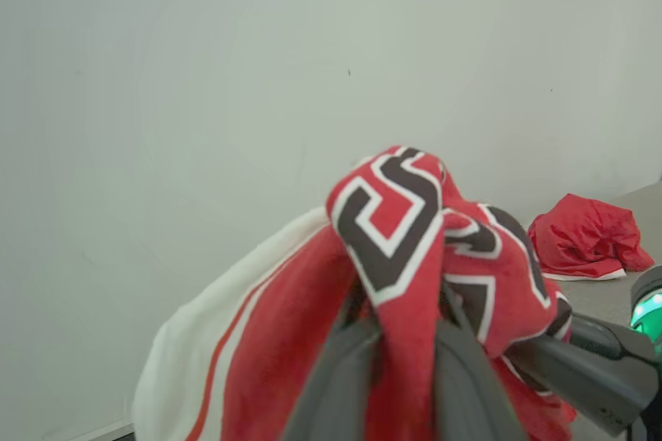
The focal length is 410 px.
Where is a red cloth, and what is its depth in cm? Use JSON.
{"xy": [583, 236], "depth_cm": 54.2}
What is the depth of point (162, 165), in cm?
53.6
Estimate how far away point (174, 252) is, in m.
0.587
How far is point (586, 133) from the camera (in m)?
1.126
